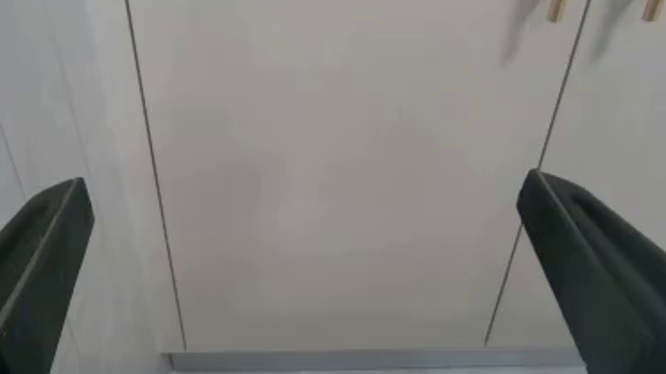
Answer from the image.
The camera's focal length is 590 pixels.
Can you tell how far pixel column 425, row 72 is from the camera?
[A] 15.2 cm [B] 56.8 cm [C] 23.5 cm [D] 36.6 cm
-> B
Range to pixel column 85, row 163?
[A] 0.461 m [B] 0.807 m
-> A
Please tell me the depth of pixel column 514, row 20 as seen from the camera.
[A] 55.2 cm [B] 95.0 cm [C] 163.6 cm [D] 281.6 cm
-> A
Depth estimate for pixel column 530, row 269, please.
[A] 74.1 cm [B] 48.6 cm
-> A
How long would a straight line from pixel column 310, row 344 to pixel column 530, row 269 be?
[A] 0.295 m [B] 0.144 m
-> A
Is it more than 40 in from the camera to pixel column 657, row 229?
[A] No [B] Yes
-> A
